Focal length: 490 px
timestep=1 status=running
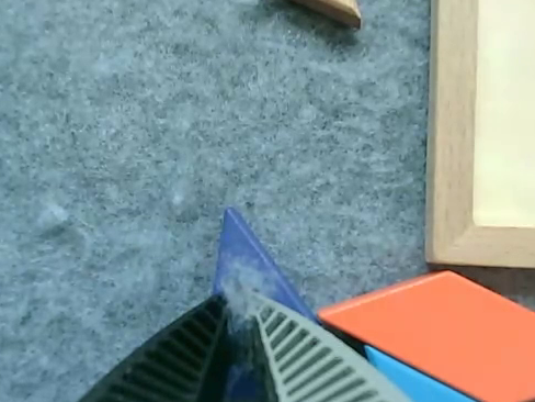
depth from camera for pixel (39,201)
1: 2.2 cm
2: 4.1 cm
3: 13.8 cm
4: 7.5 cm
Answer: 3
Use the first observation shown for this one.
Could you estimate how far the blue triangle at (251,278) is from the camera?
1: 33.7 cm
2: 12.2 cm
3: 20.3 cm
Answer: 2
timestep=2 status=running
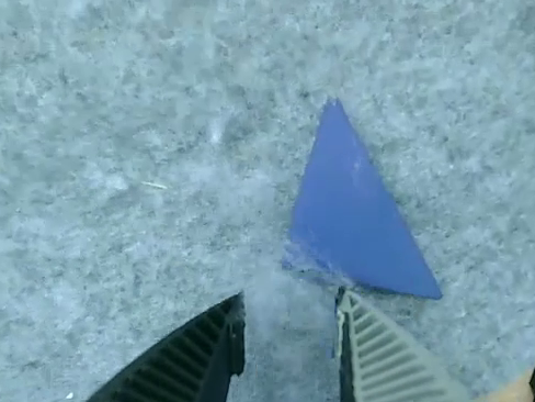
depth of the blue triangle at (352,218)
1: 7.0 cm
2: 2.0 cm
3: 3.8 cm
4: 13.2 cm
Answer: 4
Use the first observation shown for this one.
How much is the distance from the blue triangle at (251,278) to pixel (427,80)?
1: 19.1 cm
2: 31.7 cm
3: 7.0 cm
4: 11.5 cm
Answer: 3
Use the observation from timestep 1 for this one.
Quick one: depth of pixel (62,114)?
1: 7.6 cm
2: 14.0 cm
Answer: 2
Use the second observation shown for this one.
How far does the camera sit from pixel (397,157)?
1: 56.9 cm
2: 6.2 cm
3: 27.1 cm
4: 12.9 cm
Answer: 4
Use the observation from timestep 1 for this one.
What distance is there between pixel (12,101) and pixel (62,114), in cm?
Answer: 1.5 cm
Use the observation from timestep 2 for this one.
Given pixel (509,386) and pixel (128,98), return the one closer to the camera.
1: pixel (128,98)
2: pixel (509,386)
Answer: 1
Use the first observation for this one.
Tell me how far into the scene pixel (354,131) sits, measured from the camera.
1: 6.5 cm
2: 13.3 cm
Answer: 2
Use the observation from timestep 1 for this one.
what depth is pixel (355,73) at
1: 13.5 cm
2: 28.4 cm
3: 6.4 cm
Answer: 1
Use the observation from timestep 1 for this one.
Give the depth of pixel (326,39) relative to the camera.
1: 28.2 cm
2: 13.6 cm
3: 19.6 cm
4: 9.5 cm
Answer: 2
